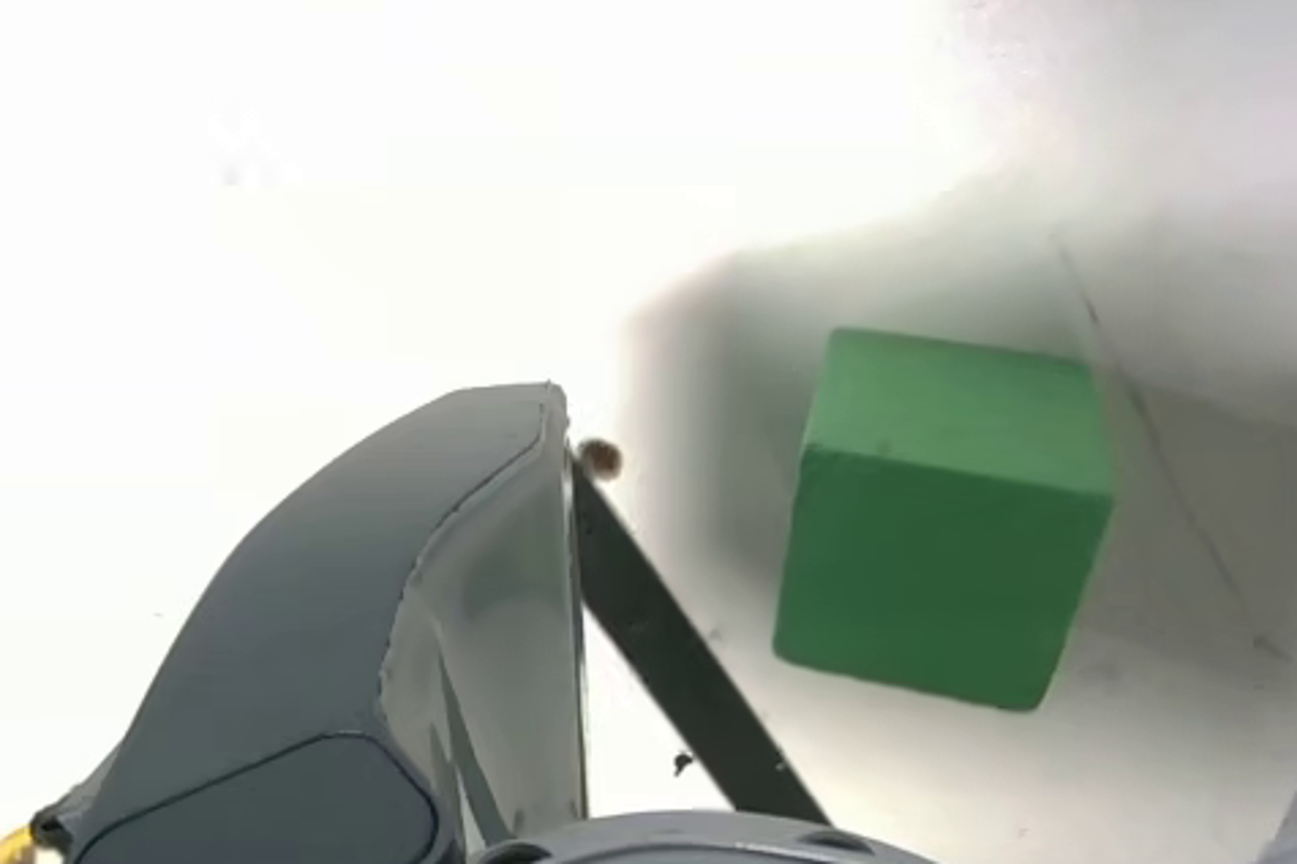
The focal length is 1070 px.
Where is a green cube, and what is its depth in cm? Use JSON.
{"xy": [952, 505], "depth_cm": 14.2}
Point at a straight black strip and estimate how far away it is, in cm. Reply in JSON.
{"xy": [630, 600], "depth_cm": 22.2}
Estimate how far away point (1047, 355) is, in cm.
16.6
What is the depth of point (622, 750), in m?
0.247
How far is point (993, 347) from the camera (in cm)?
16.8
